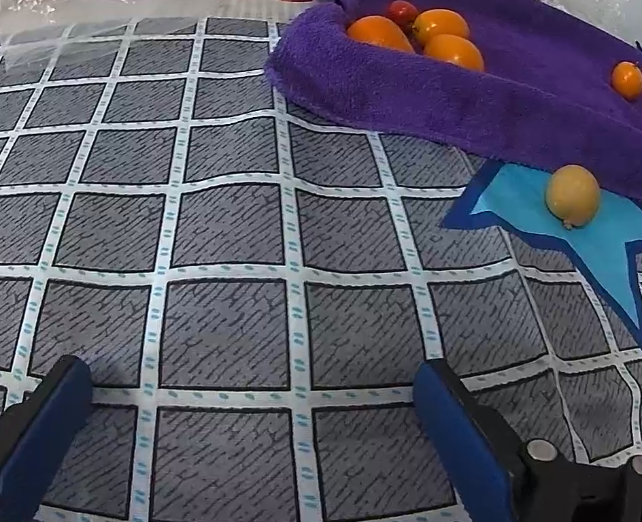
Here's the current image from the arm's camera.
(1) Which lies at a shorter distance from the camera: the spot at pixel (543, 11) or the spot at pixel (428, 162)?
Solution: the spot at pixel (428, 162)
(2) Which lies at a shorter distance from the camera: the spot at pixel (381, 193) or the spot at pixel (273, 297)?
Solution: the spot at pixel (273, 297)
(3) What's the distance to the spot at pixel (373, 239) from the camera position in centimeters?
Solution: 14.6 cm
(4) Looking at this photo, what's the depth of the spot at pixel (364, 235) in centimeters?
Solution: 14.7 cm
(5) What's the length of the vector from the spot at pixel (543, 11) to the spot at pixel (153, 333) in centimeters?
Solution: 39.5 cm
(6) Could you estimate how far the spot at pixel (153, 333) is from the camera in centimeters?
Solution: 11.3 cm
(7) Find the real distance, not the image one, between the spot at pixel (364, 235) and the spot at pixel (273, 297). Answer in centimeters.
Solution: 4.2 cm
